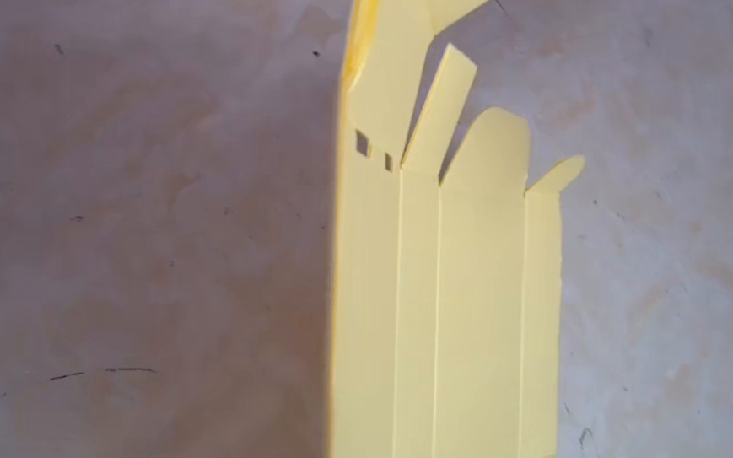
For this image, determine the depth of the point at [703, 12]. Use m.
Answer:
0.597 m
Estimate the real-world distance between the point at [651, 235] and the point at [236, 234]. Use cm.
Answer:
32.4 cm
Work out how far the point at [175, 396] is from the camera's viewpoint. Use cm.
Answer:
27.8 cm
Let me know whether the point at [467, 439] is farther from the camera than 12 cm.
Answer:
yes
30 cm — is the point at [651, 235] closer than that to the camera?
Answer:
no
